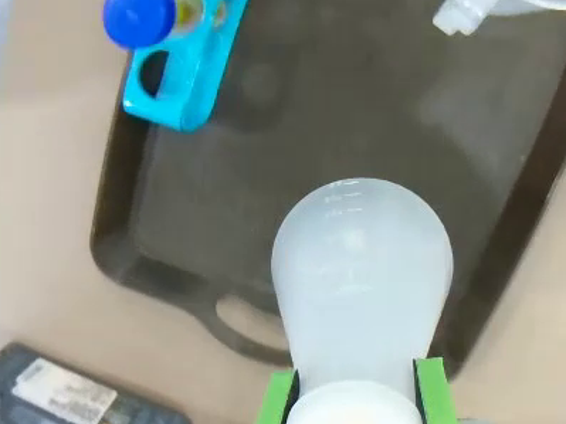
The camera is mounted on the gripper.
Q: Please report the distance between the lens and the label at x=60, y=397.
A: Approximately 394 mm.
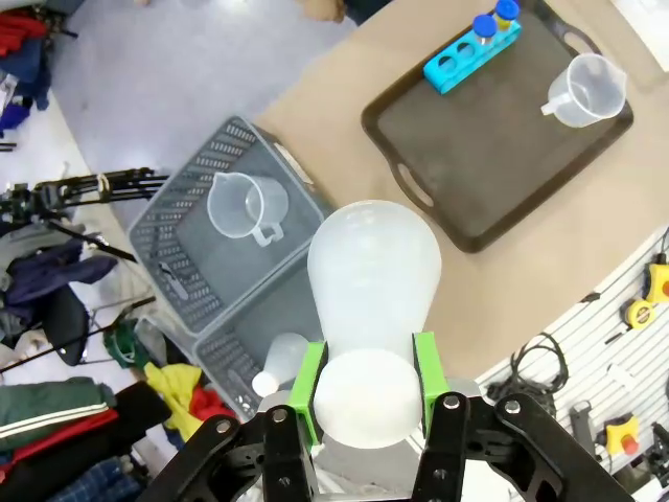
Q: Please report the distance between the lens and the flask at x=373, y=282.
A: Approximately 167 mm.
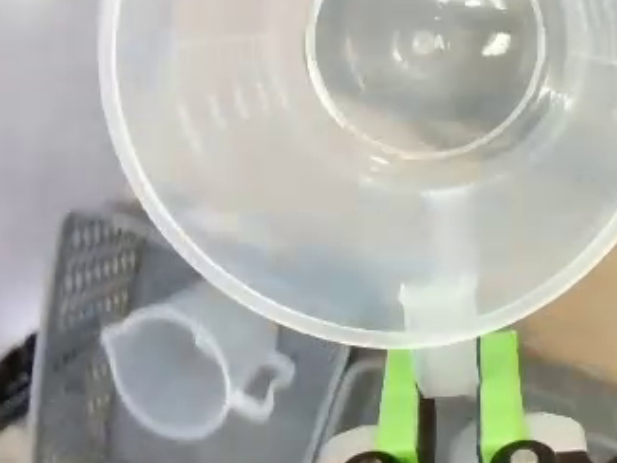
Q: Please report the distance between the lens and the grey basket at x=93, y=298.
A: Approximately 546 mm.
